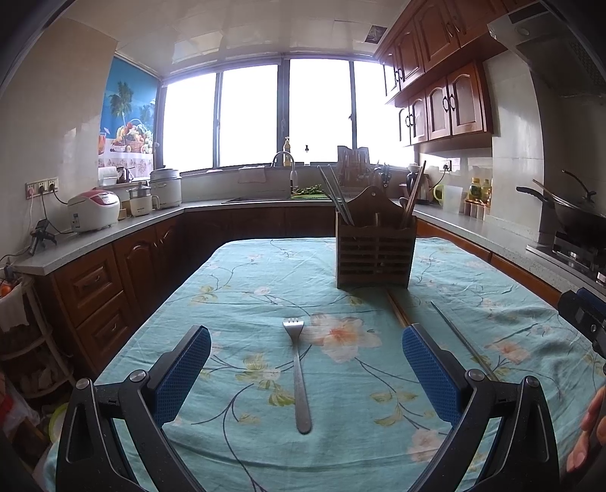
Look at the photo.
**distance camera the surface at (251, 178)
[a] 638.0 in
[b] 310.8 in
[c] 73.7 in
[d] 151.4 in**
[c] 73.7 in

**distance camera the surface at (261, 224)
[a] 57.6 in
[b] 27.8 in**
[a] 57.6 in

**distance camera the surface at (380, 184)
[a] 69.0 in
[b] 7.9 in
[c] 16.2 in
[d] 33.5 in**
[a] 69.0 in

